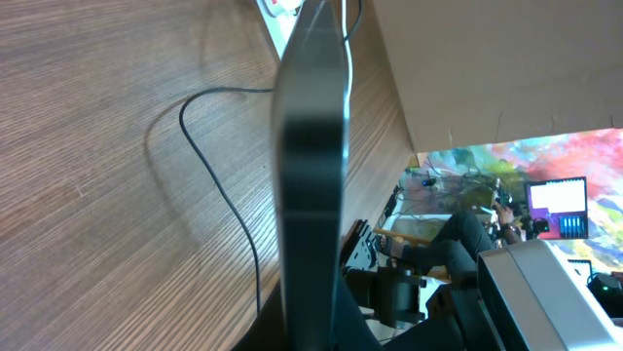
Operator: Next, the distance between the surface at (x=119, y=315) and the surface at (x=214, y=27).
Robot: Around 34.9cm
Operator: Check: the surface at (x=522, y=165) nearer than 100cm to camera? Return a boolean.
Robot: False
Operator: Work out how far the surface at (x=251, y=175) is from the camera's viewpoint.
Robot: Around 44.4cm
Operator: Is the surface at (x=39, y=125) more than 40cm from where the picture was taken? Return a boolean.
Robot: False
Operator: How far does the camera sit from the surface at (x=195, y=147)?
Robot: Around 37.5cm
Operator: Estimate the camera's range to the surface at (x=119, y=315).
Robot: Around 30.3cm
